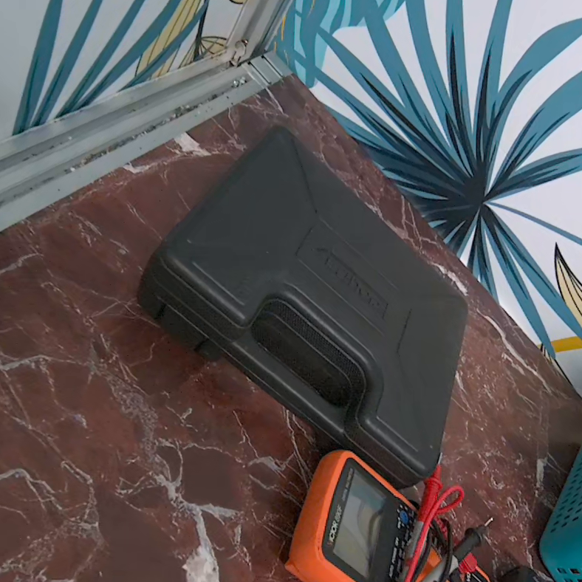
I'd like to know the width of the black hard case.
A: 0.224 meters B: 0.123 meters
A
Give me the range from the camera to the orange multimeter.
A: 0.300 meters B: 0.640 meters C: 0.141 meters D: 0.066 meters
A
